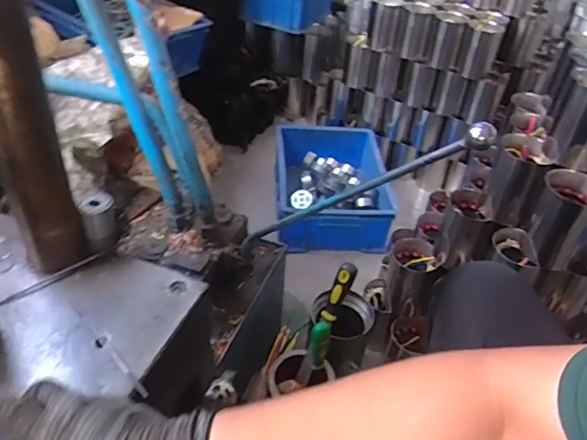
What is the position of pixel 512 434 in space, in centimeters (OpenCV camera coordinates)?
(15.8, 15.5, 36.6)

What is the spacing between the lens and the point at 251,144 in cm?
171.3

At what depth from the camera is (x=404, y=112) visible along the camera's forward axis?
1515 millimetres

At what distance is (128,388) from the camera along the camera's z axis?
0.535 meters

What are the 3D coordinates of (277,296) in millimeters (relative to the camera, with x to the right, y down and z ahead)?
(-30, 152, 1035)

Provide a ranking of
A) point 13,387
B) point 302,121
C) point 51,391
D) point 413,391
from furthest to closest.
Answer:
1. point 302,121
2. point 13,387
3. point 51,391
4. point 413,391

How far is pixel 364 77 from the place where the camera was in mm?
1508

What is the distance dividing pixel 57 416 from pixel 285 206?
92.6cm

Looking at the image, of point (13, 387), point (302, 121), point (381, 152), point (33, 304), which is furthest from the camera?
point (302, 121)

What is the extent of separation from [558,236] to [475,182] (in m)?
0.191

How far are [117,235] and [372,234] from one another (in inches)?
31.75

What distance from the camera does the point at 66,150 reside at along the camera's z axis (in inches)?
31.97

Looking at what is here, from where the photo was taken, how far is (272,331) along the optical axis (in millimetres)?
1054

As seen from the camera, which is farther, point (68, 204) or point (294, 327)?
point (294, 327)

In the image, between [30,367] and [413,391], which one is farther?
[30,367]

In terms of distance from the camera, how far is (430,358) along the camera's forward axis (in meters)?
0.413

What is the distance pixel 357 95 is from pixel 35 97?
1186 mm

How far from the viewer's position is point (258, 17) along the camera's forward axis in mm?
1727

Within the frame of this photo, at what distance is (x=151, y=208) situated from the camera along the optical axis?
88.7 cm

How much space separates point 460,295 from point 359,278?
0.760 metres

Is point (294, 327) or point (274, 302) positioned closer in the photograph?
point (274, 302)

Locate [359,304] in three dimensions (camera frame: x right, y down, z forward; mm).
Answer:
(130, 166, 1005)

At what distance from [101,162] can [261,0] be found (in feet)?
3.487
